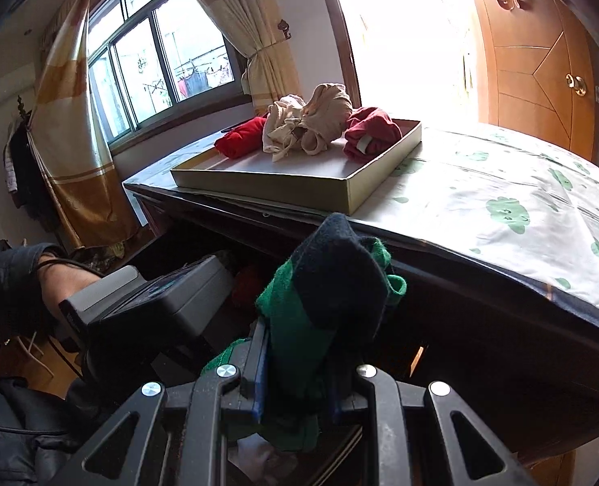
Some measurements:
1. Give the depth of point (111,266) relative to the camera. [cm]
171.7 cm.
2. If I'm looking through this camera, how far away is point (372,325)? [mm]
83 mm.
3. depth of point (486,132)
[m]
0.362 m.
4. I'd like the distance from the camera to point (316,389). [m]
0.089 m.
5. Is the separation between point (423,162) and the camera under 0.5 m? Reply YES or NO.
YES.
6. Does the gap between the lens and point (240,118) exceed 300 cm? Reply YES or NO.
NO.
